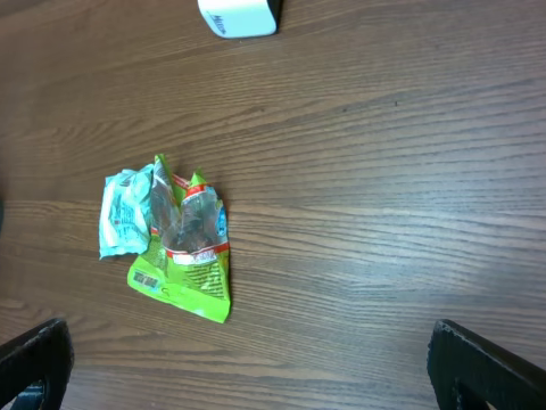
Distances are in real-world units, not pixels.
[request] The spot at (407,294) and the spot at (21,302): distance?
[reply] About 57.0 centimetres apart.
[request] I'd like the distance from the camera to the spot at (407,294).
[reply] I'd say 35.2 centimetres.
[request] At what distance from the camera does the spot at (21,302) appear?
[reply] Maybe 55.8 centimetres.
